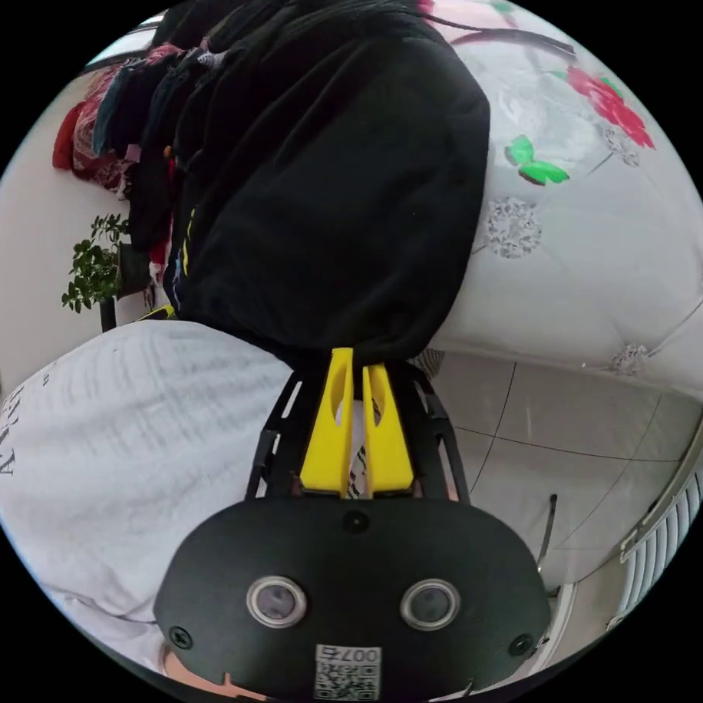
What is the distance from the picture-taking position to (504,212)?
98mm

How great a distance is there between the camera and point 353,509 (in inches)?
1.79

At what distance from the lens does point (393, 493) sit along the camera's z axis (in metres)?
0.057

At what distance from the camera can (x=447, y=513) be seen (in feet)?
0.139

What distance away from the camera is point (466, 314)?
0.457ft

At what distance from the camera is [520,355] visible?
13.9 cm

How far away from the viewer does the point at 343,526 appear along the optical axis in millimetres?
42

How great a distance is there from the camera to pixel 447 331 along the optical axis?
15.5cm
